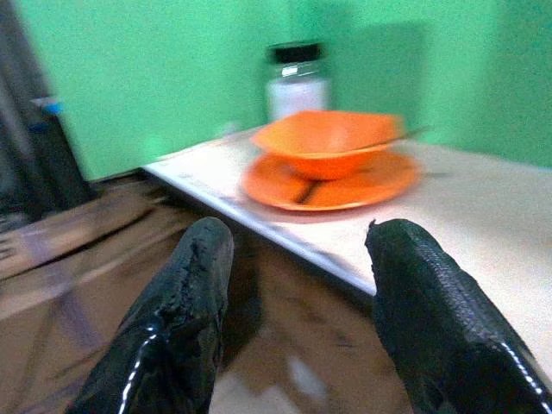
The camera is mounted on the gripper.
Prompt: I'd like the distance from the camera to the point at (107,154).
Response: approx. 548 mm

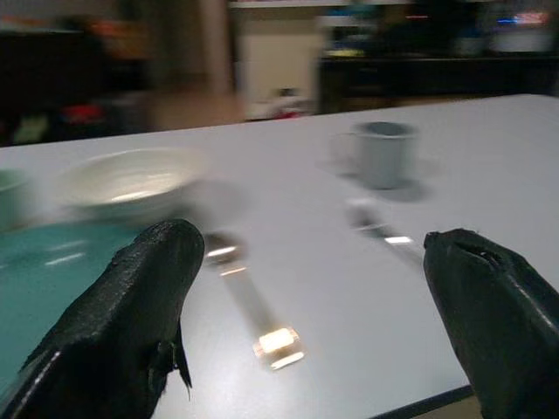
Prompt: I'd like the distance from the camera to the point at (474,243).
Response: approx. 82 mm

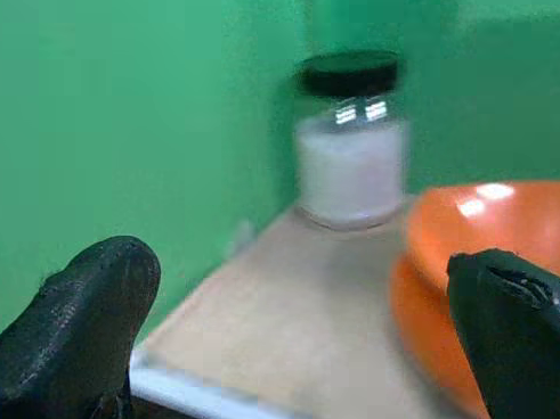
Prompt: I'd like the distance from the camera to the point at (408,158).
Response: approx. 491 mm

